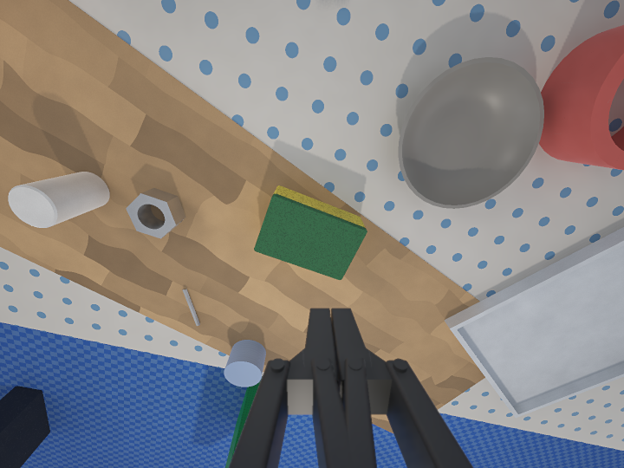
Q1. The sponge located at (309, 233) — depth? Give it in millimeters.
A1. About 218 millimeters.

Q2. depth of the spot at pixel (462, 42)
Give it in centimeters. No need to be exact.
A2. 19 centimeters, roughly.

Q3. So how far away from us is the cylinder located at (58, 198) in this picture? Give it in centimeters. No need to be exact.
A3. Somewhere near 19 centimeters.

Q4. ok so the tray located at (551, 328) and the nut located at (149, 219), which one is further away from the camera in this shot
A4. Probably the tray.

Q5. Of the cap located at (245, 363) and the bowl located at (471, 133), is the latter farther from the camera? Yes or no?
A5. No

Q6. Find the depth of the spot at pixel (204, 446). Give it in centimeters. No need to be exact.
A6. It's 155 centimeters away.

